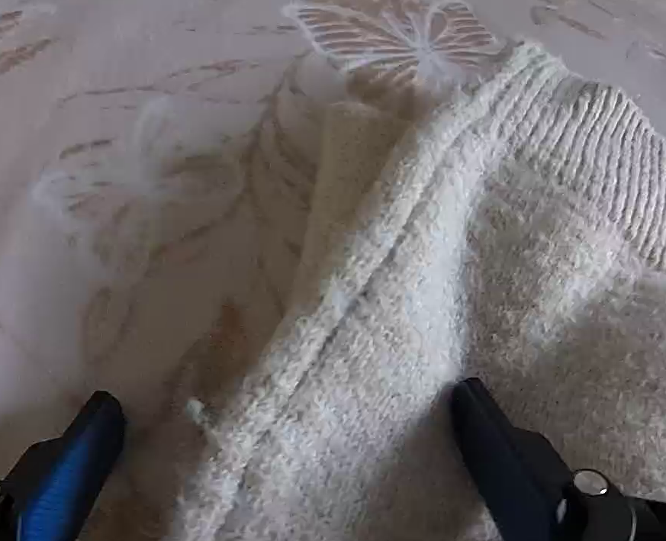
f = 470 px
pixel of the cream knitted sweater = (551,317)
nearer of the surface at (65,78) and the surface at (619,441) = the surface at (619,441)
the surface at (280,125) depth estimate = 16.4 centimeters
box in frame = no
